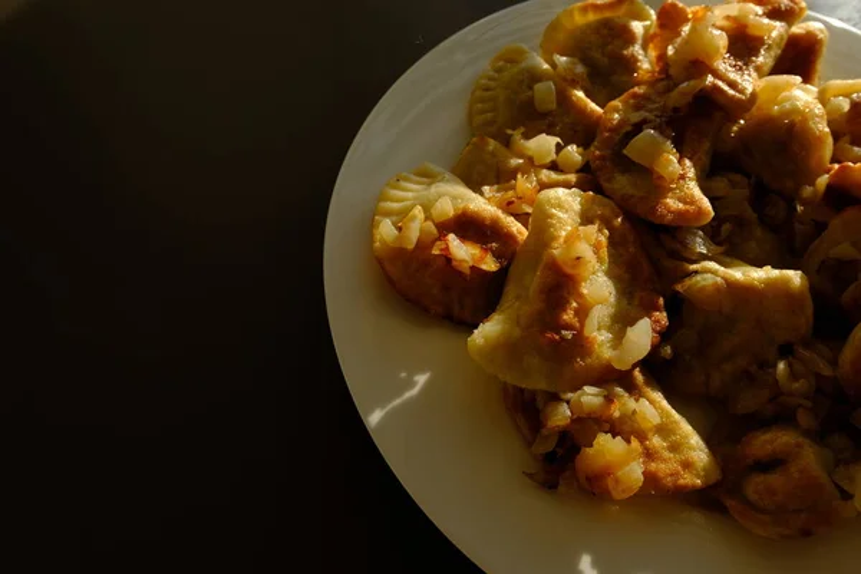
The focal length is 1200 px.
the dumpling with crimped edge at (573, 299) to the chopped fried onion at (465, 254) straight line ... 0.047 metres
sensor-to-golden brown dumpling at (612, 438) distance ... 0.417 metres
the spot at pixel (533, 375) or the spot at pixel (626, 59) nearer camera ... the spot at pixel (533, 375)
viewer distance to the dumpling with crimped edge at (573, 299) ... 0.427 metres
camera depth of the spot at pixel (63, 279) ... 0.529 metres
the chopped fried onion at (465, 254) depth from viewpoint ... 0.449 metres
